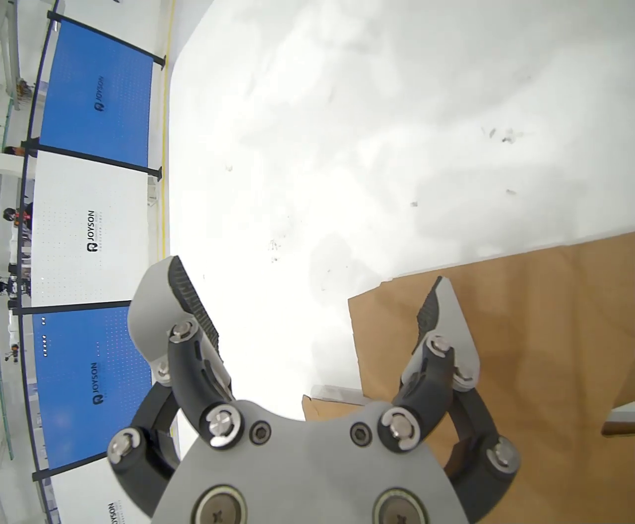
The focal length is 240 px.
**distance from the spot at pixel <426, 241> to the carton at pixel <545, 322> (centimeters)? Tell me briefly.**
Best guess: 7.0 cm.

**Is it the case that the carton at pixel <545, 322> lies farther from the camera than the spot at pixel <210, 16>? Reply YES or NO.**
NO

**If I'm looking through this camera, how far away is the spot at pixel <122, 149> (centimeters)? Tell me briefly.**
About 223.4 cm.

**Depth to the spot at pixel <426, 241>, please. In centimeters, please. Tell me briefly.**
Close to 14.5 cm.

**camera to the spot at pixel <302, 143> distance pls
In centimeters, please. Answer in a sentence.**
I'd estimate 21.4 cm.

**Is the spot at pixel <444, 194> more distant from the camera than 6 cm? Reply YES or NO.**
YES

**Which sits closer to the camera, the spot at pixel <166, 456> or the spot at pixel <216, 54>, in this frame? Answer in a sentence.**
The spot at pixel <166, 456> is closer.

